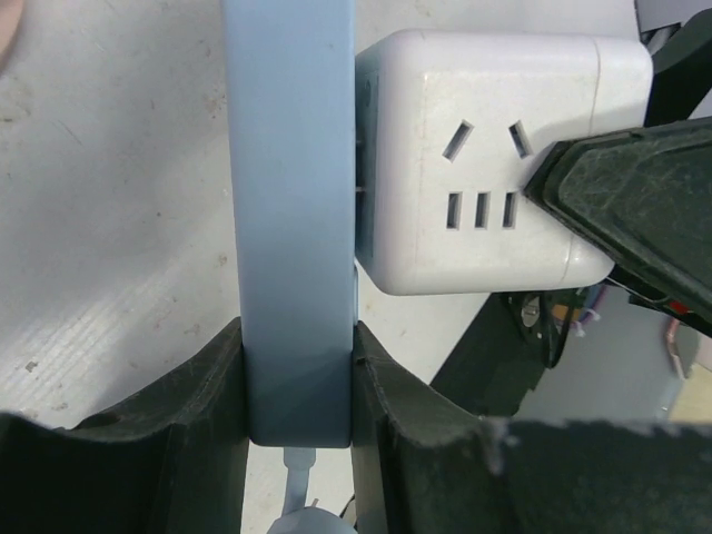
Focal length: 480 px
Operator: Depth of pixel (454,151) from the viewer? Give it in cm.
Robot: About 10.2 cm from the camera.
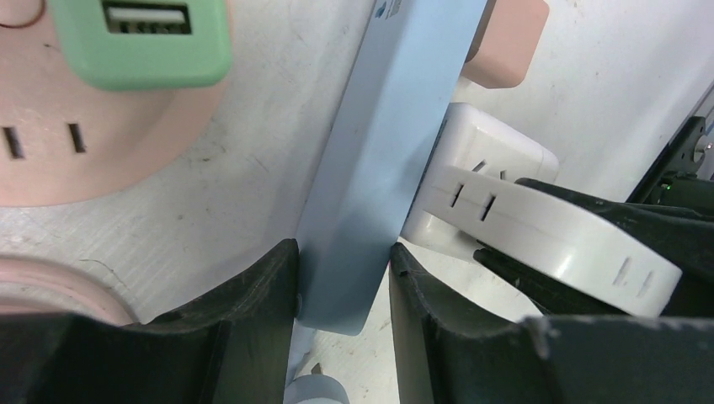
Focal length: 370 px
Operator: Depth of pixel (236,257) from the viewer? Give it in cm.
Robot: About 15.7 cm from the camera.
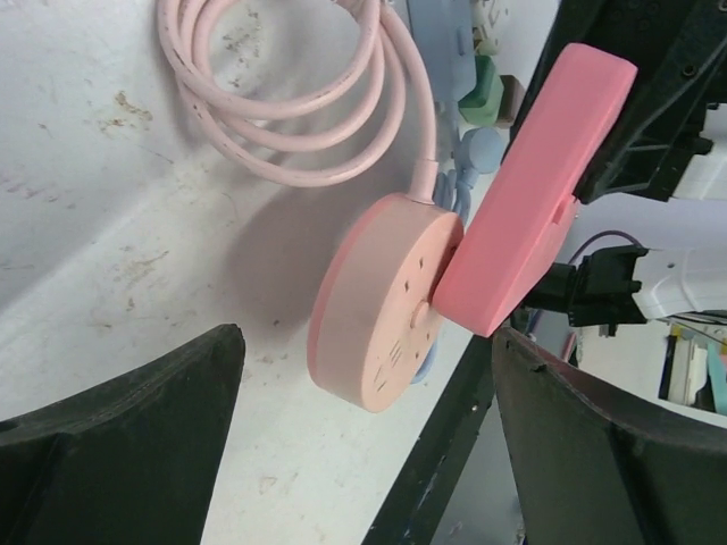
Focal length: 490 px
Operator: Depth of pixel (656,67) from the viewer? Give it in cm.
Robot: About 23.5 cm from the camera.
